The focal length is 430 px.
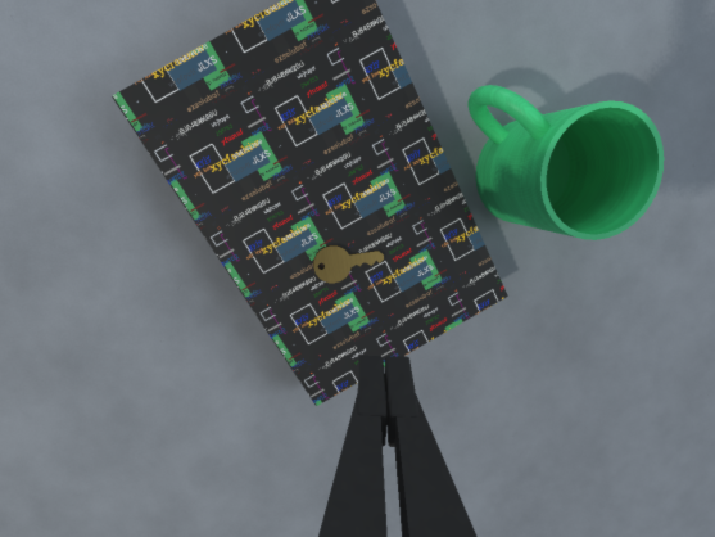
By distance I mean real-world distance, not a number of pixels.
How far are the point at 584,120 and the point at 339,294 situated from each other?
0.172m

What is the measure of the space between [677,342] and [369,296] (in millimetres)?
265

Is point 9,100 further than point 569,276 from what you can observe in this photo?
No

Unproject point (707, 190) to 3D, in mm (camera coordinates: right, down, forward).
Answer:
(256, -56, 317)

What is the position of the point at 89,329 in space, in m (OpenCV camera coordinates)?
(-0.169, 0.039, 0.266)

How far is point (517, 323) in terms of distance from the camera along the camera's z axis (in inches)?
12.42

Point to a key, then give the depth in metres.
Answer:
(340, 262), 0.248 metres

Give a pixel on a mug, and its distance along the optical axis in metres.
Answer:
(582, 170), 0.279 metres

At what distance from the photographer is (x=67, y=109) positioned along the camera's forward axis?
23.9 cm

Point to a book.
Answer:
(316, 174)

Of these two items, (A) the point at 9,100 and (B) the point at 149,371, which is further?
(B) the point at 149,371

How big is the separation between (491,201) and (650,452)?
0.274 m

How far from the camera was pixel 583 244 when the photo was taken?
310mm

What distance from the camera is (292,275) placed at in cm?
24.8

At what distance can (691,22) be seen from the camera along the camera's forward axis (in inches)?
11.28

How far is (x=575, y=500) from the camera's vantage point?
0.363 meters

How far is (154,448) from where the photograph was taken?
0.291 metres

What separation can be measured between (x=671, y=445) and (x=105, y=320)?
17.92 inches

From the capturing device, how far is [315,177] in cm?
23.8
